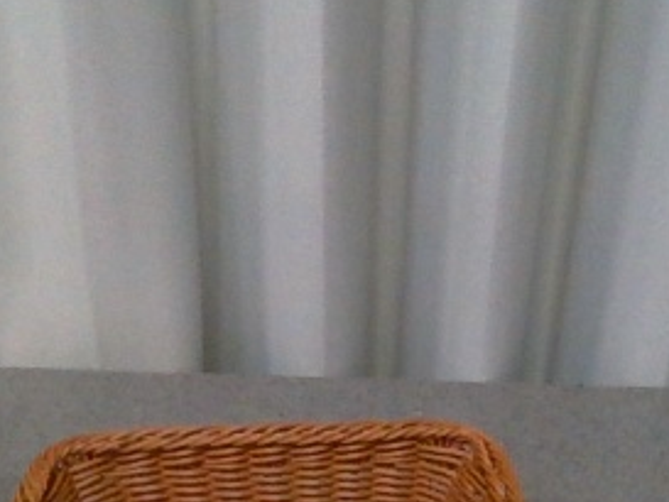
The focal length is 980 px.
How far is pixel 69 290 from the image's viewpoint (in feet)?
2.243

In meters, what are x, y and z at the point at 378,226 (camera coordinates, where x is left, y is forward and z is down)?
(-0.031, 0.698, -0.016)

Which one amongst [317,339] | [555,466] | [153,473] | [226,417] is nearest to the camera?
[153,473]

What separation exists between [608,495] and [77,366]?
386 millimetres

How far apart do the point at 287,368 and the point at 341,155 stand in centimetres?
16.5

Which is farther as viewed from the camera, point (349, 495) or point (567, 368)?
point (567, 368)

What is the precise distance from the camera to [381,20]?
0.645m

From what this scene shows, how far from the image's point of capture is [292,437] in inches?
19.83

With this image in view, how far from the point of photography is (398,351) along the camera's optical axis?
0.733 m

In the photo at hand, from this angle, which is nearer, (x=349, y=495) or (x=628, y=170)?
(x=349, y=495)

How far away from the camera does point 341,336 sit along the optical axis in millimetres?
710

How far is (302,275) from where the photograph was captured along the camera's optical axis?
2.244 ft

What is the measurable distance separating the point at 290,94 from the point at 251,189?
0.244 ft

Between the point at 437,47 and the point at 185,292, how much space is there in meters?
0.236

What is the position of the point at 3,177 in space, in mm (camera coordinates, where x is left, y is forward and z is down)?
(220, 659, -48)

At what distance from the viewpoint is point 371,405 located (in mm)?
678

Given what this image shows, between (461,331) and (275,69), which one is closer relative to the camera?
(275,69)

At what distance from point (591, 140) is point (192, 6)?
0.909 feet

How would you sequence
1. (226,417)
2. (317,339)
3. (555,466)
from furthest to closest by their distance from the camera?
(317,339), (226,417), (555,466)

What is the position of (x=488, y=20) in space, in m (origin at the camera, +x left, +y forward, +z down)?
(-0.095, 0.626, -0.140)

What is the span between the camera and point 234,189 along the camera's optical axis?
0.677 meters

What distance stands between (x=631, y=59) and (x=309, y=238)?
23.7 cm

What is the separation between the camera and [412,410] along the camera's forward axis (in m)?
0.670
